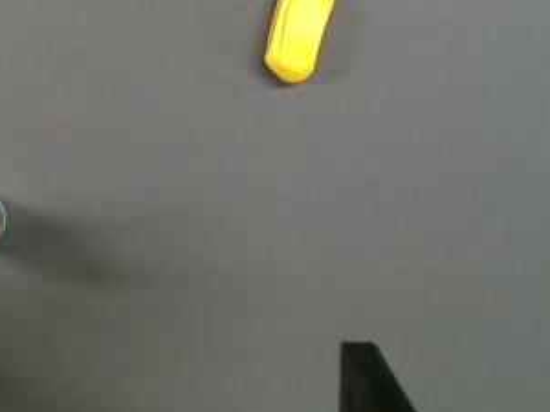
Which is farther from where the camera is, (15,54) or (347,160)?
(347,160)

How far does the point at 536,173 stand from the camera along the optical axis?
62.5 centimetres

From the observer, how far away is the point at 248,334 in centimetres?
65.0

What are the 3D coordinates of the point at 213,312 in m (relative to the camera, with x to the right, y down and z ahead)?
(-0.056, 0.093, 0.641)

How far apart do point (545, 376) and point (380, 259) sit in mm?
186

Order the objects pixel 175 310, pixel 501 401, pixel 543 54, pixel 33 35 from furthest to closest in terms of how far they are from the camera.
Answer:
pixel 501 401 → pixel 175 310 → pixel 543 54 → pixel 33 35

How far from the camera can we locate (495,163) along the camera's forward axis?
619 millimetres

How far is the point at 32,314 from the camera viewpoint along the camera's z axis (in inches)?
24.70

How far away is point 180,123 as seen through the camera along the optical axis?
583 millimetres

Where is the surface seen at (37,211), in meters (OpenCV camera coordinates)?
(-0.206, 0.006, 0.597)

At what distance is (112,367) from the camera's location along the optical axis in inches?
25.60

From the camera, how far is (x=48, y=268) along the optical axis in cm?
61.5

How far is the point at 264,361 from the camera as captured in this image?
0.66 meters

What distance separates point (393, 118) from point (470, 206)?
102mm

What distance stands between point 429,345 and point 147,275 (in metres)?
0.26

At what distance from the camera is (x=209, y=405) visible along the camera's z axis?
2.199ft

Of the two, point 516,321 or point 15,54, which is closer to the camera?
point 15,54

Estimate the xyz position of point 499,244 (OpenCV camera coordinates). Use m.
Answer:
(0.188, 0.030, 0.643)

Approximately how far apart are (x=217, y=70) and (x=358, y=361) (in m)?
0.46

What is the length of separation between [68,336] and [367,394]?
558 millimetres

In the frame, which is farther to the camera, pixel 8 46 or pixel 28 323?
pixel 28 323

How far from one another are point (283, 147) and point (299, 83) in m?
0.06

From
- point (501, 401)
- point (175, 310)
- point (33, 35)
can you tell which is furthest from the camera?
point (501, 401)
